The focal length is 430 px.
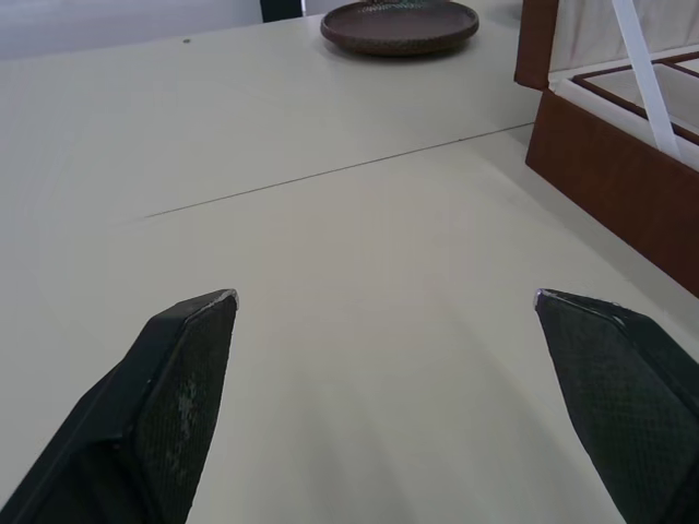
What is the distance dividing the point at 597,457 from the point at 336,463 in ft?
0.318

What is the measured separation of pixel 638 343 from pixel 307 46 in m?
0.514

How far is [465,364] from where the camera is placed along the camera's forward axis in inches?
7.12

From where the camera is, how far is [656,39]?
29.1 cm

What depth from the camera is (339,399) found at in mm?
171

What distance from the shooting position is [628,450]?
68 mm

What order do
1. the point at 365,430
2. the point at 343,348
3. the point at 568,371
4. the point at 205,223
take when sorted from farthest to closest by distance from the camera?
1. the point at 205,223
2. the point at 343,348
3. the point at 365,430
4. the point at 568,371

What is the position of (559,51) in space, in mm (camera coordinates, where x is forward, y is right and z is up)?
(270, 132, 131)

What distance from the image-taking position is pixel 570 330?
0.085 meters

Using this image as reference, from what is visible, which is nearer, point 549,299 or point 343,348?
point 549,299

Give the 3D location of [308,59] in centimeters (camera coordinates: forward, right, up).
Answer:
(47.0, -4.5, 21.8)

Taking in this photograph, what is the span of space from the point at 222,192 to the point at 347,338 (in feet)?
0.505

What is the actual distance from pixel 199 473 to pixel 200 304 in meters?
0.030

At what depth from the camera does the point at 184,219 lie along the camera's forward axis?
27.5cm

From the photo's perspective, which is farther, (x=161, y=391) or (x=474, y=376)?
(x=474, y=376)

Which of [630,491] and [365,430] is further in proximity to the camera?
[365,430]

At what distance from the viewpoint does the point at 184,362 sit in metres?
0.070

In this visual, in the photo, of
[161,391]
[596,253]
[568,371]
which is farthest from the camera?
[596,253]

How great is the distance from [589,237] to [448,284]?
89 mm

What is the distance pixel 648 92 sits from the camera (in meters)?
0.202

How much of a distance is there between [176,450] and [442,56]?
1.529 feet

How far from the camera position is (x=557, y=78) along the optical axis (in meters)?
0.262

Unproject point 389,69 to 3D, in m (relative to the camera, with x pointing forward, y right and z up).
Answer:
(0.429, 0.040, 0.189)
